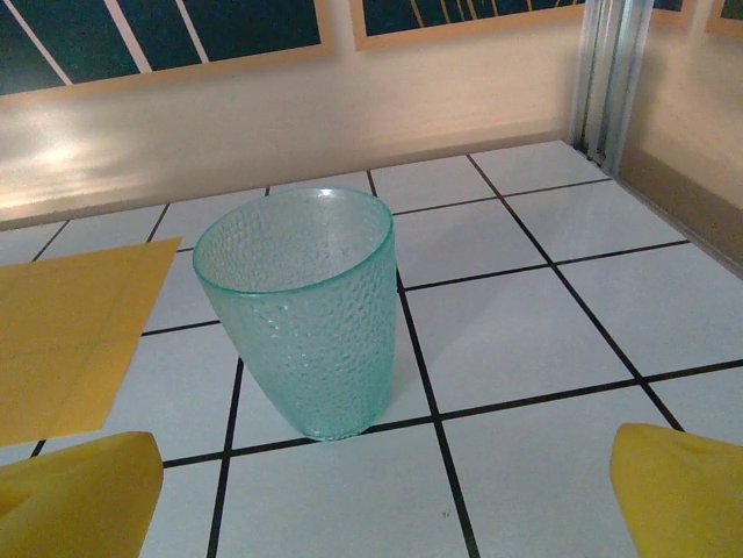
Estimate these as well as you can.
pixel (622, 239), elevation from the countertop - 0 millimeters
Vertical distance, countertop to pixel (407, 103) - 49 millimeters
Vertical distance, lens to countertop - 185 millimeters
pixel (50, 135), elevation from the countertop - 72 millimeters
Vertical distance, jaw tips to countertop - 102 millimeters
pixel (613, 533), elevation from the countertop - 0 millimeters
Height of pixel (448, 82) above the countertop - 62 millimeters
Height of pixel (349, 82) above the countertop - 76 millimeters
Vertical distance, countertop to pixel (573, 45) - 79 millimeters
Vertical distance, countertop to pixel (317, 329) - 79 millimeters
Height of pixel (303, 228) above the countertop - 85 millimeters
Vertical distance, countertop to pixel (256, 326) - 83 millimeters
